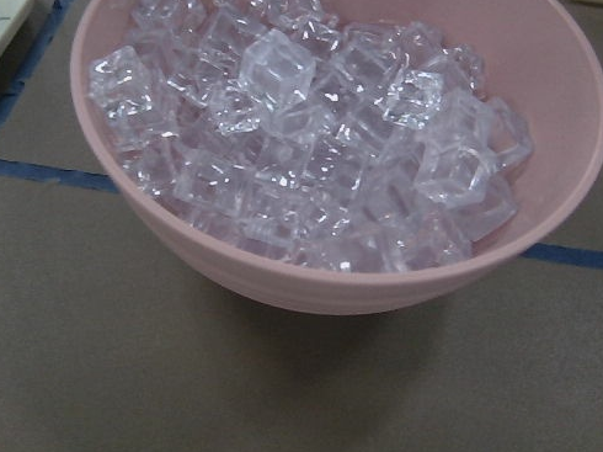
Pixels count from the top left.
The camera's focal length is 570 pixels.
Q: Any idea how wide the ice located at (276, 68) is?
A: 3.2 cm
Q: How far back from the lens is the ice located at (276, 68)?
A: 24.3 cm
